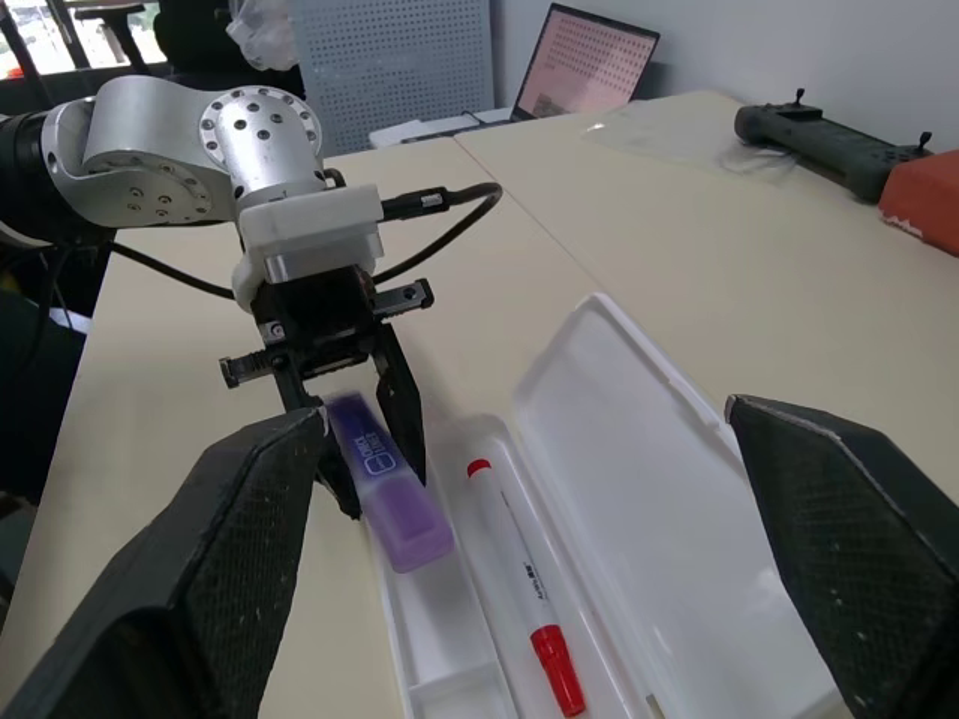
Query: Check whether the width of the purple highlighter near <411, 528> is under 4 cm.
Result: Yes.
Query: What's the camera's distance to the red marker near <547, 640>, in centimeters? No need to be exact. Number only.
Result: 25
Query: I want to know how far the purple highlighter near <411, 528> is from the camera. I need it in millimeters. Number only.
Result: 243
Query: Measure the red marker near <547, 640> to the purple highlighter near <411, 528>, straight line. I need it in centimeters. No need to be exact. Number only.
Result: 8
